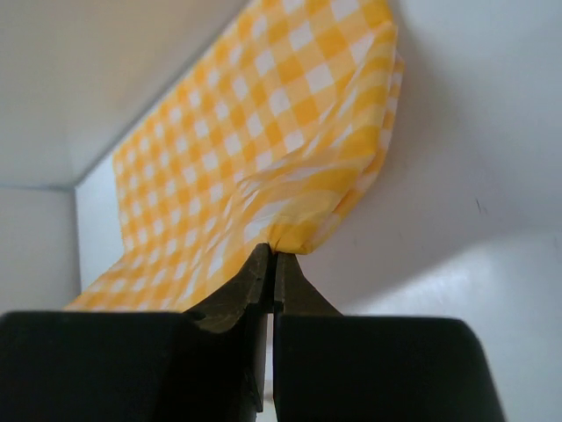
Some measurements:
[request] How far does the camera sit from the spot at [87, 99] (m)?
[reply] 0.565 m
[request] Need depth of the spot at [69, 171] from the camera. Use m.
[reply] 0.784 m
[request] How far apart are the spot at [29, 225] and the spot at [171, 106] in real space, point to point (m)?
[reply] 0.548 m
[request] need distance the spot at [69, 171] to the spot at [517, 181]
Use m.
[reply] 0.859 m
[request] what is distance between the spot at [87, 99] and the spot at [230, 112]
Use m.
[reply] 0.287 m
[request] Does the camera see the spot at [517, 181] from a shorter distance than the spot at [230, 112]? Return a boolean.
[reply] True
